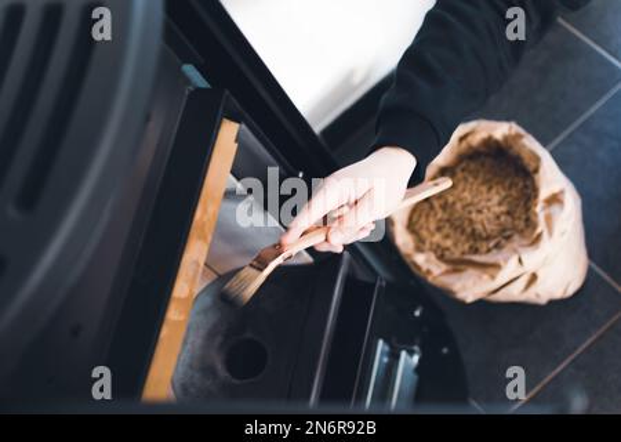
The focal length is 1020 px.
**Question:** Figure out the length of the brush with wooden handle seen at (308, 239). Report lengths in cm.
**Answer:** It measures roughly 24.2 centimetres.

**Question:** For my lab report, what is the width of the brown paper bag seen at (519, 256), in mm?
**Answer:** Best guess: 262 millimetres.

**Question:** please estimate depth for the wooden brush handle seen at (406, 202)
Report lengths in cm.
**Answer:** It's about 110.7 centimetres away.

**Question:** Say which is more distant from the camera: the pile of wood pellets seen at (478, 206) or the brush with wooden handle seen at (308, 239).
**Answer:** The pile of wood pellets, it's more distant.

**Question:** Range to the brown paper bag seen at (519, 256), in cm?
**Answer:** Somewhere near 141.3 centimetres.

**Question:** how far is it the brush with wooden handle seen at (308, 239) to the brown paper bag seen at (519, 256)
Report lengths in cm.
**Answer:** Straight line: 51.0 centimetres.

